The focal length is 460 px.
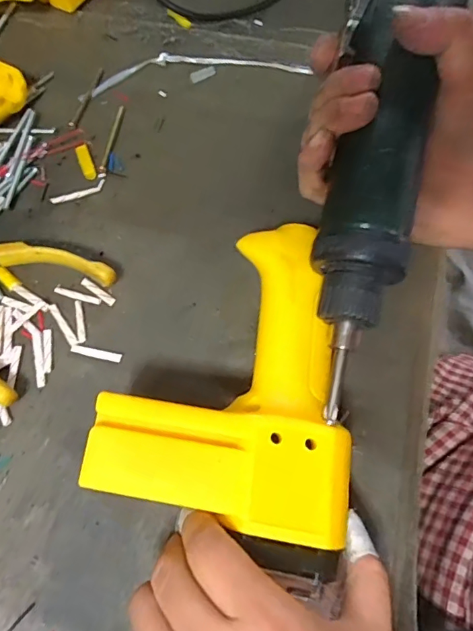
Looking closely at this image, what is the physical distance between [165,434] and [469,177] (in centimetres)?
18.1

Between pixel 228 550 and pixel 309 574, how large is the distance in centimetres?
3.4

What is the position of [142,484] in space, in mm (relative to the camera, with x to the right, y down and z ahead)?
(-40, 72, 193)

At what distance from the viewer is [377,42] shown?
22.2 cm

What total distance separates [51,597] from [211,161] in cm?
27.9

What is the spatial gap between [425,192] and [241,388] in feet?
0.45

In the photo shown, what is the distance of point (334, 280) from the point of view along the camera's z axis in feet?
0.70

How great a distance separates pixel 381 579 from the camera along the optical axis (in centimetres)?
20.0

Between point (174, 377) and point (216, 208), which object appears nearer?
point (174, 377)

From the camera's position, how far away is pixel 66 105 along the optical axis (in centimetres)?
33.6

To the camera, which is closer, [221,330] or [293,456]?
[293,456]

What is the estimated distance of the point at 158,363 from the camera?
0.864 feet

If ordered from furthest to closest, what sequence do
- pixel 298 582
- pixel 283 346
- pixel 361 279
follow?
pixel 283 346, pixel 361 279, pixel 298 582

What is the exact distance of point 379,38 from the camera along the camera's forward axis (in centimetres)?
22.2

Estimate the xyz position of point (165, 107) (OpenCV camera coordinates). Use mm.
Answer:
(-55, -157, 339)

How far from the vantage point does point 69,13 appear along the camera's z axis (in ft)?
1.21

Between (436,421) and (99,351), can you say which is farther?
(436,421)

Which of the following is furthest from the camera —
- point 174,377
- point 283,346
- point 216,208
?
point 216,208

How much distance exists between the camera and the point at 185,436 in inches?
7.93

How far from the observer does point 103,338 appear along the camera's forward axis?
0.27 meters

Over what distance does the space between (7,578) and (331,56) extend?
0.991ft

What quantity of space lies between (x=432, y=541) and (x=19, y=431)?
26.6 centimetres

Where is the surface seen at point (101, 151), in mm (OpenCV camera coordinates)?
(-99, -119, 320)
